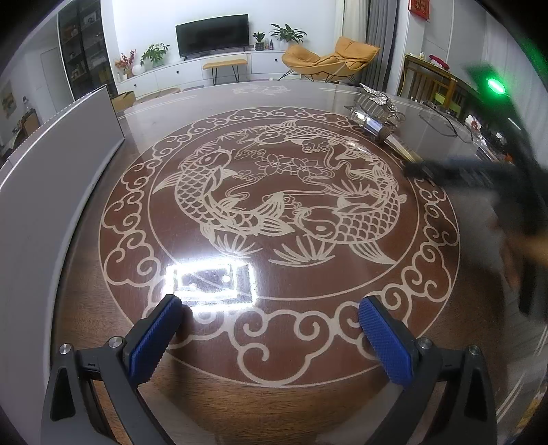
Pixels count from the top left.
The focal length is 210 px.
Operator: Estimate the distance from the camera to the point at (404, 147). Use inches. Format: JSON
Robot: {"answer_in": 8.2}
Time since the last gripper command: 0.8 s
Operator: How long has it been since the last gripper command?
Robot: 0.8 s
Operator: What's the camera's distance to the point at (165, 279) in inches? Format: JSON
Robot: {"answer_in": 5.0}
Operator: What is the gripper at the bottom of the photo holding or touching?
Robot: The gripper at the bottom is open and isn't holding anything.
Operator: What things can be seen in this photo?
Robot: A brown table with a fish design, a television, plants, a tan chair, white cabinets and gripper fingers.
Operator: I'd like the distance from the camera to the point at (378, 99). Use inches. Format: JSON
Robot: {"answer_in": 8.4}
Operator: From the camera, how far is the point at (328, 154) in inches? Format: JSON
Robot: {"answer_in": 8.2}
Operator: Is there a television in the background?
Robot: Yes, there is a television on the white cabinet at the back.
